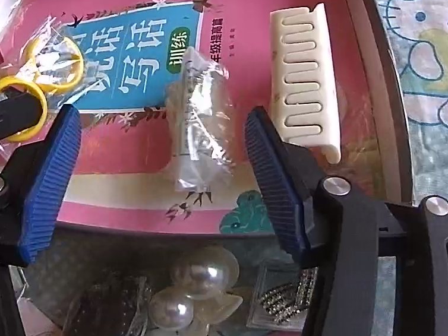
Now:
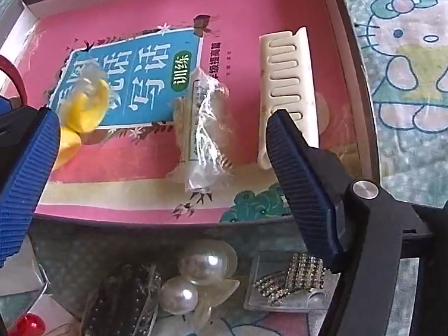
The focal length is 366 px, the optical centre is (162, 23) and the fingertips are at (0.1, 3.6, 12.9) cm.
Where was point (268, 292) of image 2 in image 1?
[275, 310]
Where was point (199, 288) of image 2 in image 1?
[196, 303]
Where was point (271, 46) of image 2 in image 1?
[284, 24]
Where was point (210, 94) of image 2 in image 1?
[206, 77]
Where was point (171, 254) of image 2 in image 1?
[163, 260]
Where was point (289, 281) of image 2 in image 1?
[300, 297]
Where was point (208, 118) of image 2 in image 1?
[203, 105]
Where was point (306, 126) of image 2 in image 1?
[326, 118]
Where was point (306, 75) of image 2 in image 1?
[325, 58]
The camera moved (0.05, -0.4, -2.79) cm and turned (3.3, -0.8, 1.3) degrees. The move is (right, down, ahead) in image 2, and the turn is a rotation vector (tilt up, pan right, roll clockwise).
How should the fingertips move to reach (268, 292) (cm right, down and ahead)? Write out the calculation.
Same point in image 1: (275, 310)
Lens distortion: too large to triangulate
Depth ≈ 12.5 cm
Right of the camera ≈ 4.7 cm
Down from the camera ≈ 12.0 cm
Offset = (right, down, depth) - fingertips = (4.7, 12.0, 12.5) - (0.1, 3.6, 12.9) = (4.6, 8.4, -0.4) cm
Between the fingers? no
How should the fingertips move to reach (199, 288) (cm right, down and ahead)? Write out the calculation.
Same point in image 1: (196, 303)
Lens distortion: too large to triangulate
Depth ≈ 13.5 cm
Right of the camera ≈ 1.7 cm
Down from the camera ≈ 12.2 cm
Offset = (right, down, depth) - fingertips = (1.7, 12.2, 13.5) - (0.1, 3.6, 12.9) = (1.6, 8.6, 0.6) cm
Between the fingers? no
